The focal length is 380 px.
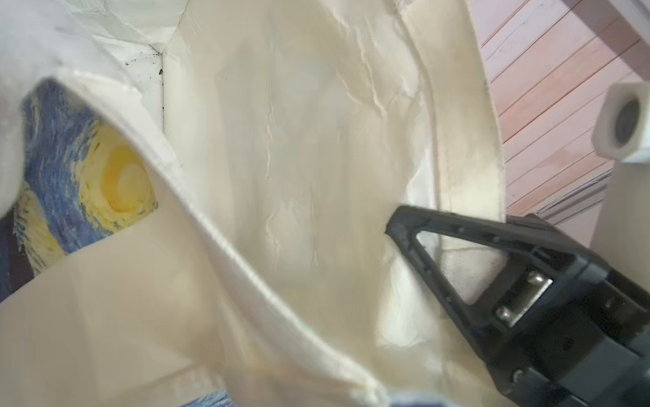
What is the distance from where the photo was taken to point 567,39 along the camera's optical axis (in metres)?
0.612

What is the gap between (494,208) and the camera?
203mm

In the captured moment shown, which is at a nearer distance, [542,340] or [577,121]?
[542,340]

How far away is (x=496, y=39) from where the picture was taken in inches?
22.84

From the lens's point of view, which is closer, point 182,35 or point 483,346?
point 483,346

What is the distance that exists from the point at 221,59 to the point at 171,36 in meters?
0.078

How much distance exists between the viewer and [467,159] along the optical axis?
0.670 ft

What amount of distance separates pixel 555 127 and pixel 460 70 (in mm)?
638

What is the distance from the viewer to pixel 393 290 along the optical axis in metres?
0.186

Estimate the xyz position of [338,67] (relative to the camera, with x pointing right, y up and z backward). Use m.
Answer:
(0.005, 0.070, -0.218)

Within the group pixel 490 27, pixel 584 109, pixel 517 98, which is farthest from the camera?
pixel 584 109

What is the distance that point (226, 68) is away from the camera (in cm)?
26.8

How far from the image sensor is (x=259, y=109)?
258 millimetres

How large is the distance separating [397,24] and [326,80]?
4.5cm

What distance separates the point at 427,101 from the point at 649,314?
114 mm

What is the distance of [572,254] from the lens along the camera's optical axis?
172 mm

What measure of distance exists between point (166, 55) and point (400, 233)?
0.252 m

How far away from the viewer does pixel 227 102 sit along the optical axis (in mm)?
272

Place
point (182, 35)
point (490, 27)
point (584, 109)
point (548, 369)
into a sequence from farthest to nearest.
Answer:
point (584, 109) > point (490, 27) > point (182, 35) > point (548, 369)

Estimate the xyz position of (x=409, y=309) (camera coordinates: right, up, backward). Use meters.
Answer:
(0.037, -0.047, -0.187)

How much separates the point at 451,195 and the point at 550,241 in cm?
4.5

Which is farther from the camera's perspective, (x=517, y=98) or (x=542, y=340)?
(x=517, y=98)

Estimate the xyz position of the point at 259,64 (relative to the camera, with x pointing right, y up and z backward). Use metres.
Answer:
(-0.045, 0.085, -0.248)
